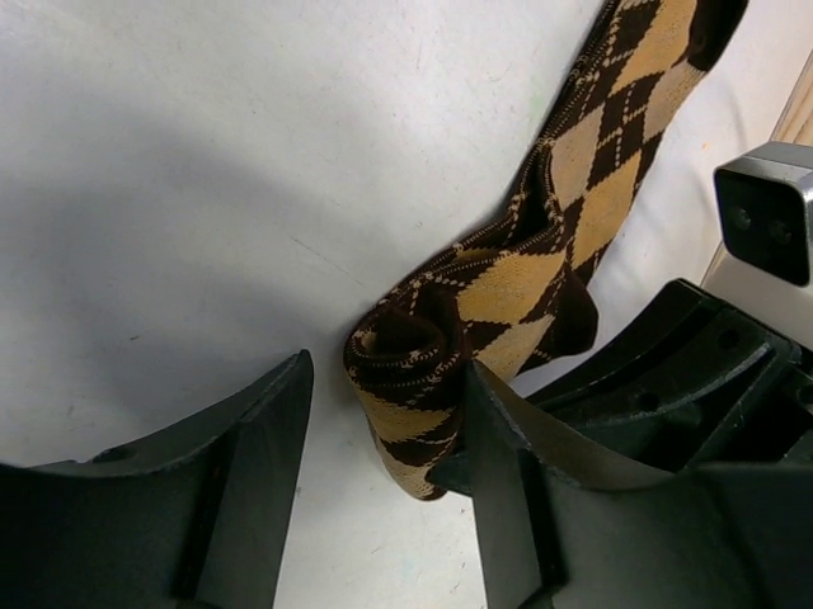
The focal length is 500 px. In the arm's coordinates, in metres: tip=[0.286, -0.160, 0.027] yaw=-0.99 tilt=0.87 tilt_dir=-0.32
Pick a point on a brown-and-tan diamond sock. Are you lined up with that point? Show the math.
Brown-and-tan diamond sock: pixel (501, 298)
Spot straight below the gripper: (384, 366)
Error right in the image ≈ 0.055 m
Error up in the image ≈ 0.008 m
Image right, in the arm's axes = (cos(yaw), sin(yaw)) = (cos(-0.99), sin(-0.99)) = (0.549, -0.836)
Image up, in the arm's axes = (-sin(yaw), cos(yaw)) = (0.836, 0.549)
Move = error right × image right + error up × image up = 0.055 × (0.549, -0.836) + 0.008 × (0.836, 0.549) = (0.037, -0.042) m
New position = tip + move = (0.286, -0.160) + (0.037, -0.042) = (0.323, -0.202) m
Distance to move = √(0.037² + (-0.042)²) = 0.056 m
Lined up (within 0.02 m)? 0.056 ≥ 0.02, so no
